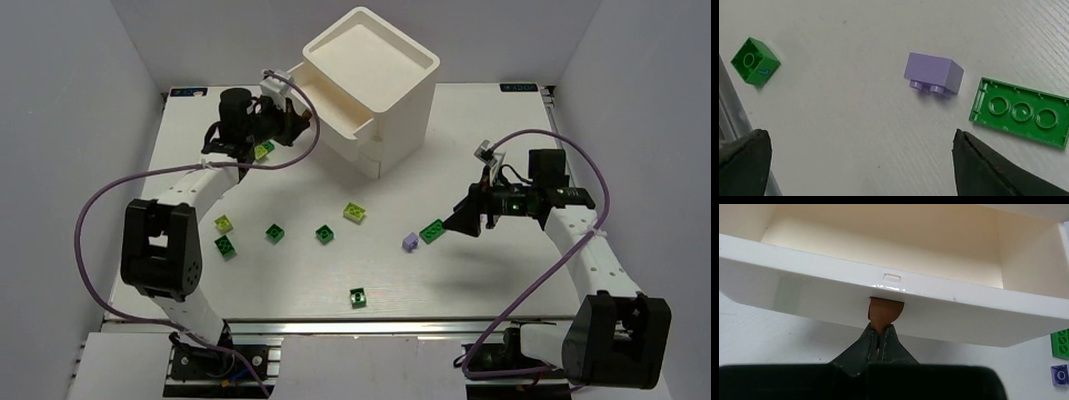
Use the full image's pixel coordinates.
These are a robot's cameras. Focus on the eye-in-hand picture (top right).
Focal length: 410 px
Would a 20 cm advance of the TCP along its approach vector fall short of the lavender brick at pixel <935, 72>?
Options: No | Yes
No

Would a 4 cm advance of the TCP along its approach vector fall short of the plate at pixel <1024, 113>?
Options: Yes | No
Yes

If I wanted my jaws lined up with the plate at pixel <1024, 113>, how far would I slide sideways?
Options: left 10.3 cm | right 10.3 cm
right 10.3 cm

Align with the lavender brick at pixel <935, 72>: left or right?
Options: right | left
right

